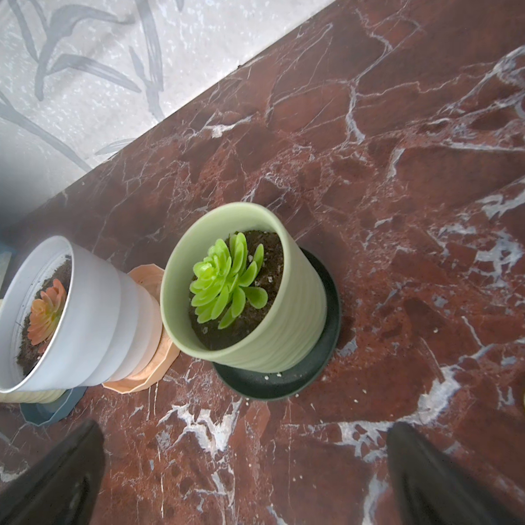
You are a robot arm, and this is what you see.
the pale sage ribbed pot at [281, 341] along-axis offset from fingertips = 8.4 centimetres
side shift to align with the succulent at [222, 287] = left by 1.6 centimetres
the dark round saucer at [284, 383] approach depth from the jaw tips = 11.4 centimetres
forward distance from fingertips along the tool axis to the succulent at [222, 287] = 11.3 centimetres
the dark round saucer at [284, 383] left/right from fingers = right by 3.2 centimetres
